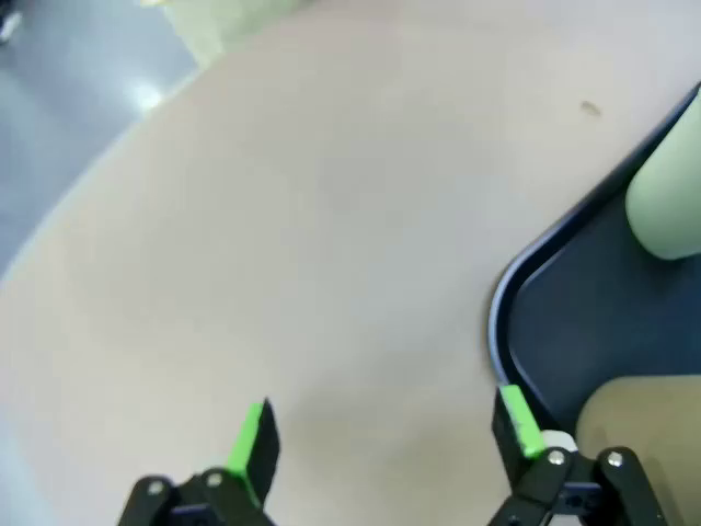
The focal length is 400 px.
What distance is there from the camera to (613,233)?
8.67 inches

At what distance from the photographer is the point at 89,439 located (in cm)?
27.3

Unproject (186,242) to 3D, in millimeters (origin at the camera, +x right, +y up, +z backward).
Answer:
(-121, 20, -281)

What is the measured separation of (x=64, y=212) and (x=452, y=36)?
1.267ft

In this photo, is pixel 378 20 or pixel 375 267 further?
pixel 378 20

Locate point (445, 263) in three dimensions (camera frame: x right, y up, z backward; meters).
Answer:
(0.059, 0.004, -0.241)

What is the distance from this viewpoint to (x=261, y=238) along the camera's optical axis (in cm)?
26.8

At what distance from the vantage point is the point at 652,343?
20.4cm

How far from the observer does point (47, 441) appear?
284 mm

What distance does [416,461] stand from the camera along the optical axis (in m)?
0.224

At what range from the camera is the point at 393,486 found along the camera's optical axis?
0.224 metres

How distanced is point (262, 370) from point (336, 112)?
0.614ft

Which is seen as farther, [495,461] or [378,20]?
[378,20]

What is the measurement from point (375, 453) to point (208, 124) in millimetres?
273

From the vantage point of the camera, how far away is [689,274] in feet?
0.667

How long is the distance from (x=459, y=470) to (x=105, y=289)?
0.300m
